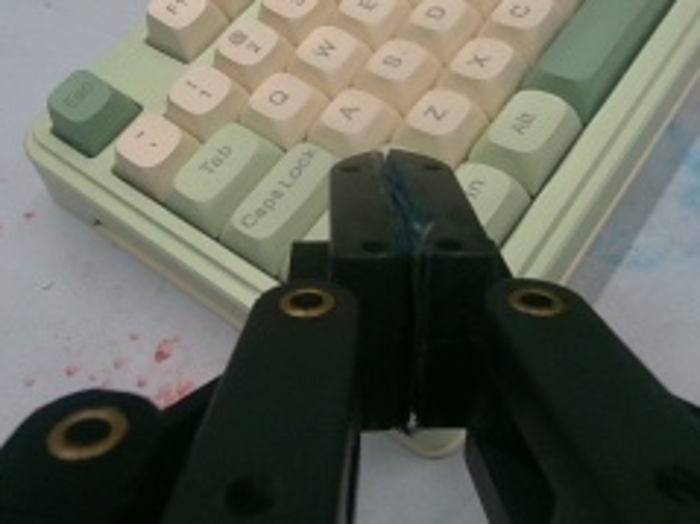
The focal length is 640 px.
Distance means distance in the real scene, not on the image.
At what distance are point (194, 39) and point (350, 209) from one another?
4.06 inches

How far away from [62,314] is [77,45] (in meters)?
0.12

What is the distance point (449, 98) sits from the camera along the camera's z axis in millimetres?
148

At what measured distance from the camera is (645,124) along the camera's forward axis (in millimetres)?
148

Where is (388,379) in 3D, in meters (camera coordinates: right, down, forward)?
(0.005, 0.017, 0.090)

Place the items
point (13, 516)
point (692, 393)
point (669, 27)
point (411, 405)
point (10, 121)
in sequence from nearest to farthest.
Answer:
point (13, 516)
point (411, 405)
point (692, 393)
point (669, 27)
point (10, 121)

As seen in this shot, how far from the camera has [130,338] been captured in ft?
0.56

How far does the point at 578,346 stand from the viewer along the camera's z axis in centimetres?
7.2

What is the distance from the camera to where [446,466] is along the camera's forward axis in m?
0.14

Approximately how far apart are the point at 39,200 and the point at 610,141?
0.563 feet

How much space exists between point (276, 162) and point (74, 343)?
0.08m

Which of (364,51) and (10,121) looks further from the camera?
(10,121)

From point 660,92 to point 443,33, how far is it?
2.12 inches

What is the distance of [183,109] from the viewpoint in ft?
0.52

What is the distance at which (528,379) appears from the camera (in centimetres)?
6.7

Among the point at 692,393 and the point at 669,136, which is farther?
the point at 669,136

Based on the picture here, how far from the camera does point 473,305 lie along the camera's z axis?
86 millimetres

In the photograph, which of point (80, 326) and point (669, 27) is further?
point (80, 326)

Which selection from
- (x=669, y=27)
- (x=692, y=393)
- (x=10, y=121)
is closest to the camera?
(x=692, y=393)

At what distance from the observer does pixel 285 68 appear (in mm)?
168

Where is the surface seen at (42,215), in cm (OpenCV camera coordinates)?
(-9.8, -1.5, 20.2)

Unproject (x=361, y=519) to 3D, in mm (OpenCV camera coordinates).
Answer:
(2, 55, 135)

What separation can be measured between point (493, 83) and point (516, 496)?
102 millimetres
